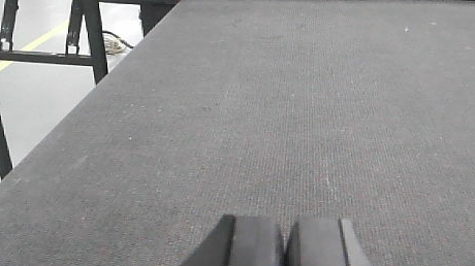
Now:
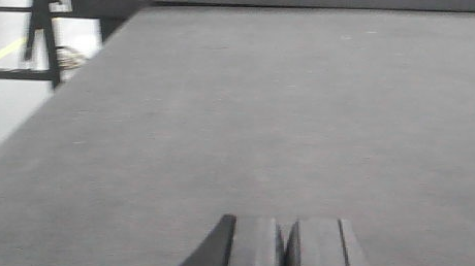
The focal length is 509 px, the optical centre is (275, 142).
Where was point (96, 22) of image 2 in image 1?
[138, 7]
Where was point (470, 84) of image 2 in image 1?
out of view
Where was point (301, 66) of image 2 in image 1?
[359, 59]
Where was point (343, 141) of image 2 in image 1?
[415, 146]
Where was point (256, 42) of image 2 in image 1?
[309, 32]
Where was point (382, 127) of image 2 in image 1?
[458, 131]
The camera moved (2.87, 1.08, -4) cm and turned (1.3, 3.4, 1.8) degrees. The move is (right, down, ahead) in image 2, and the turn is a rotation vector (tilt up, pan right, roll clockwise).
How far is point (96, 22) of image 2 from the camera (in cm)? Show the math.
Same point in image 1: (138, 7)
Lens distortion: small
With the camera's turn undone = (138, 7) rotated by (-1.3, -3.4, -1.8) degrees = (102, 22)
Disparity in x = 102 - 96 = 6 px, too small to triangulate
Depth by eye ≈ 101.6 cm
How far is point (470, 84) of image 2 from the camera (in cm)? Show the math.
Same point in image 1: out of view, so can't triangulate
Depth by eye ≈ 63.5 cm
